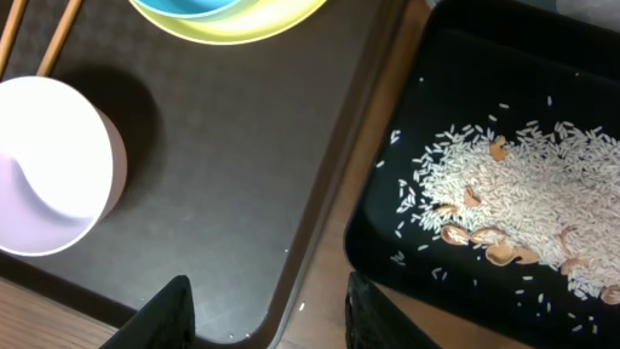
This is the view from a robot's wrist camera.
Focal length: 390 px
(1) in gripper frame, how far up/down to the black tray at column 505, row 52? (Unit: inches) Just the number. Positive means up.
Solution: 1.2
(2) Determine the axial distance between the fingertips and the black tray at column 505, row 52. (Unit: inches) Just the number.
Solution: 8.0
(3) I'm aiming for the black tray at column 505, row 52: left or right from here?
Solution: right
